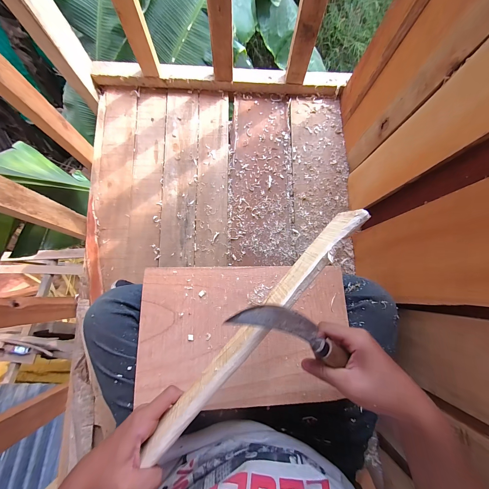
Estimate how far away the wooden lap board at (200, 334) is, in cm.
35.9
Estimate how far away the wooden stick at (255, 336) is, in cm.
25.0
